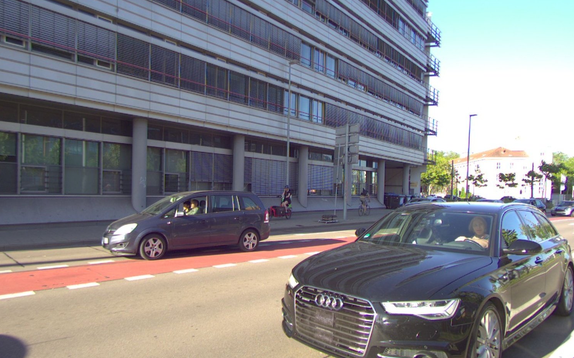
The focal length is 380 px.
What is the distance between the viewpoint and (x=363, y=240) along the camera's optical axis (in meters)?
4.56

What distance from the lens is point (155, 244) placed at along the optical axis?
8606mm

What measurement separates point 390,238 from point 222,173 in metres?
16.5

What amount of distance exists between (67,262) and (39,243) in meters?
2.89

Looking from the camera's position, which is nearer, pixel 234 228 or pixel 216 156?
pixel 234 228

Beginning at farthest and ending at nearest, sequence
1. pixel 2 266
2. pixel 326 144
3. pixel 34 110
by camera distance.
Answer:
pixel 326 144
pixel 34 110
pixel 2 266

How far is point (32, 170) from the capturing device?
13375 millimetres

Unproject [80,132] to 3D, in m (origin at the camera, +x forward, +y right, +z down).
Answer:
(14.32, -8.08, -1.77)

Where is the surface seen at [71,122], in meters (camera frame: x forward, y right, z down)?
(14.32, -8.41, -2.15)

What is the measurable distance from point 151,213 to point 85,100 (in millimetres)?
7037

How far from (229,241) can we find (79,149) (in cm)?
884

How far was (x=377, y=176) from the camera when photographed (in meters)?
35.4

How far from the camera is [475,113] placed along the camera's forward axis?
119ft

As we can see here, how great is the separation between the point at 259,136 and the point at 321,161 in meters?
7.36

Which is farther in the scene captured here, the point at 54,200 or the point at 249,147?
the point at 249,147

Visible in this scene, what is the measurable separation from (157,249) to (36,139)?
846 centimetres

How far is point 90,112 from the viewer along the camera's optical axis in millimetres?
14888

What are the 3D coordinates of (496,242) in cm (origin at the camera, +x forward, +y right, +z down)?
(392, 203, 60)

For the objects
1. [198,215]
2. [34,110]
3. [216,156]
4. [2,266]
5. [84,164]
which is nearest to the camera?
[2,266]

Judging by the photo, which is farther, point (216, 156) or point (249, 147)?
point (249, 147)

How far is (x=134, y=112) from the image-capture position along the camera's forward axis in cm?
1510

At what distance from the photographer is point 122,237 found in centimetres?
842

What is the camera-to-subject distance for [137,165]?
15668mm
